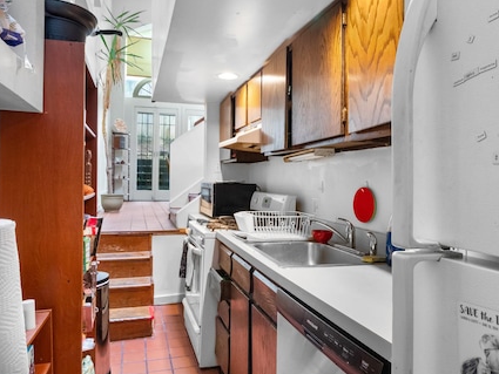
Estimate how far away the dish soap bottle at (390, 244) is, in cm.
195.5
